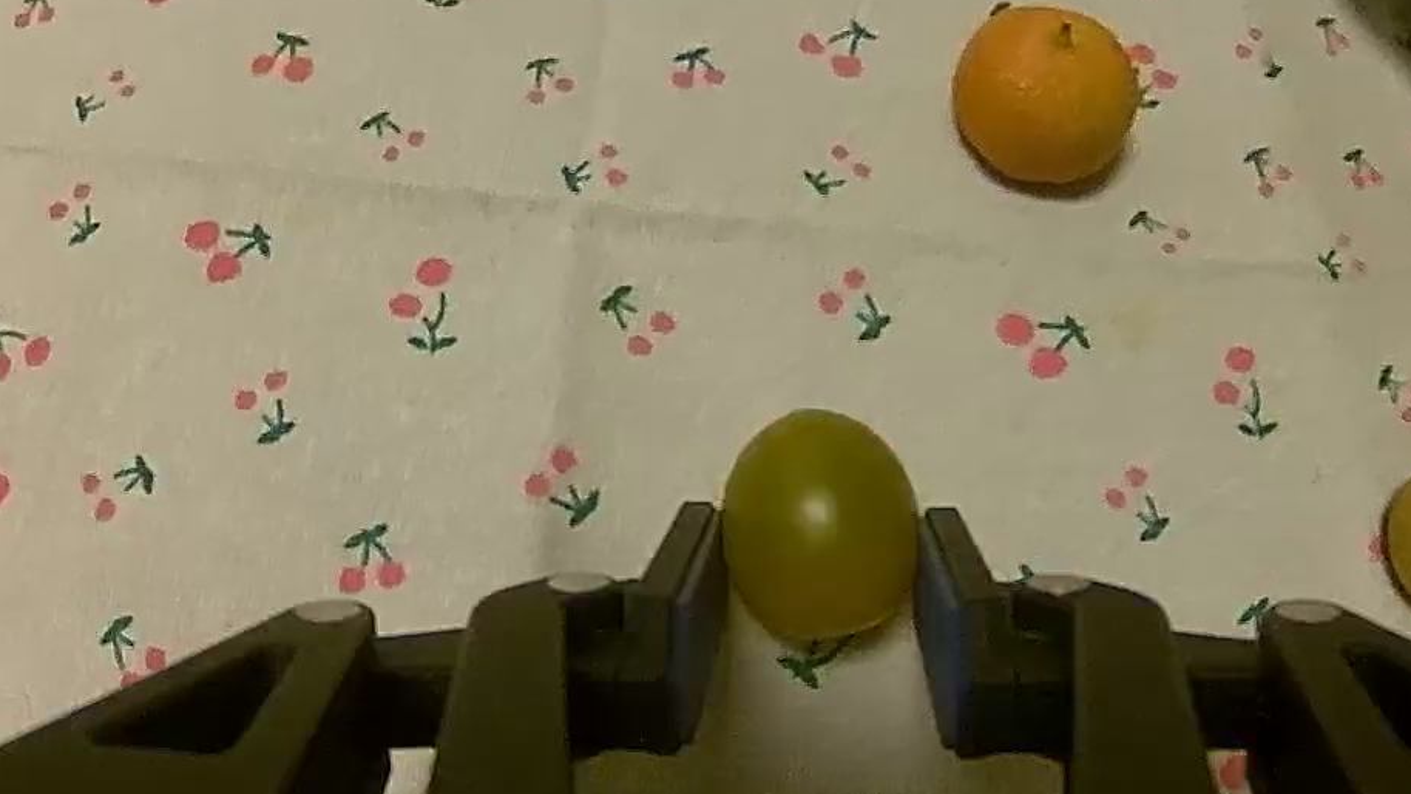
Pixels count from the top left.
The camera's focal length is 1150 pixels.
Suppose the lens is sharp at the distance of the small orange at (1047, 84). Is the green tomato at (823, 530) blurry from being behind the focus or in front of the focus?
in front of the focus
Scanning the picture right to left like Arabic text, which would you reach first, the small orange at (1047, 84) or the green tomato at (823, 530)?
the small orange
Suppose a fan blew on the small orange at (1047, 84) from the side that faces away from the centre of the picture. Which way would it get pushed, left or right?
left
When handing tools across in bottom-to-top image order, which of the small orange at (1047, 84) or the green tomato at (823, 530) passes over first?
the green tomato
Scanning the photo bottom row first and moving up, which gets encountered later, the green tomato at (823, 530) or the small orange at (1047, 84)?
the small orange
